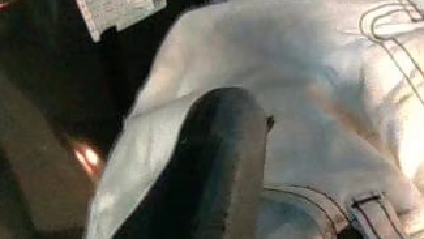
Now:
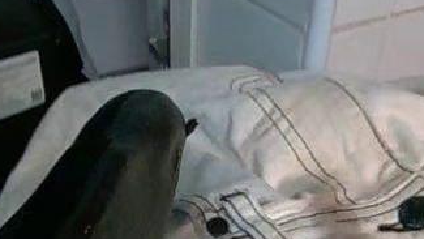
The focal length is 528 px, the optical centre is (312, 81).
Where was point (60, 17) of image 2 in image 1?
out of view
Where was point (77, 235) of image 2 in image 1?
on the gripper
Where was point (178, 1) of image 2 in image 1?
out of view
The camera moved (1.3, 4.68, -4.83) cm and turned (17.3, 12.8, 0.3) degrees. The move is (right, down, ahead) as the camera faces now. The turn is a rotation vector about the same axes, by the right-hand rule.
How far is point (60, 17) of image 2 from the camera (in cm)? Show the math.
In image 1: out of view, so can't triangulate
Depth ≈ 42.0 cm
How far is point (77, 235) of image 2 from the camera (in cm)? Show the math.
In image 1: it moves with the camera, so can't triangulate
Depth ≈ 6.1 cm
